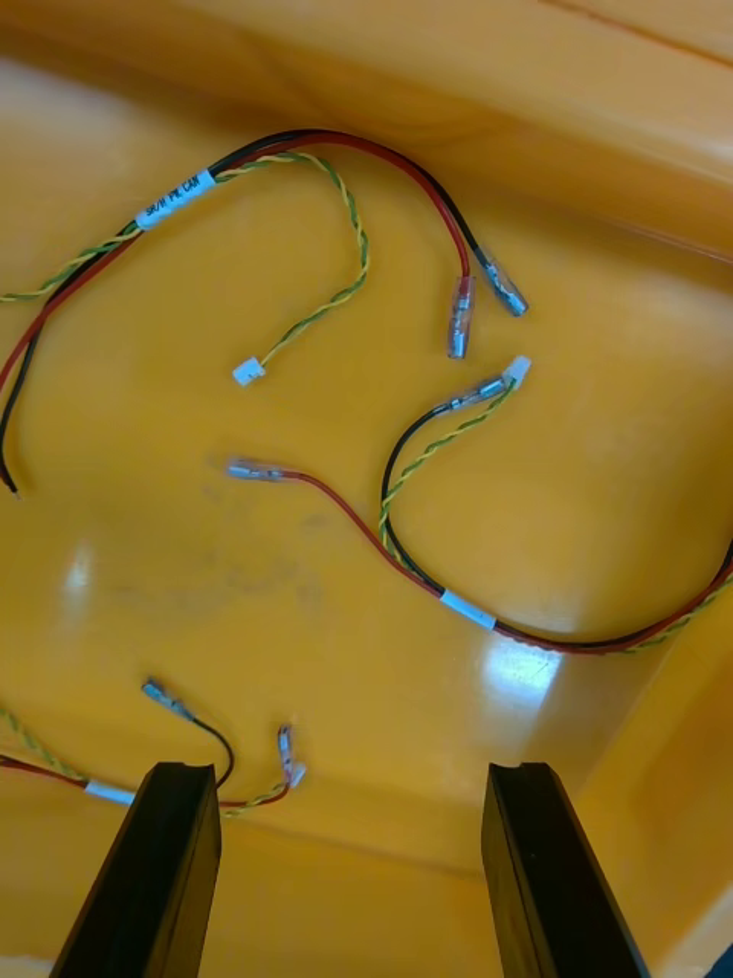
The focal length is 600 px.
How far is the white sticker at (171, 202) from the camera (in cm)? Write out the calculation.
Real size ≈ 2.4 cm
Endpoints: (137, 225), (211, 176)
Size in pixels = sqrt((211 - 137)^2 + (225 - 176)^2) = 89 px
Depth = focal length * real size / size in pixels = 600 * 2.4 / 89 = 16.2 cm
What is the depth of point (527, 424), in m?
0.182
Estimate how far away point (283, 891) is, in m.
0.243
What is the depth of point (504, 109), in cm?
9.6
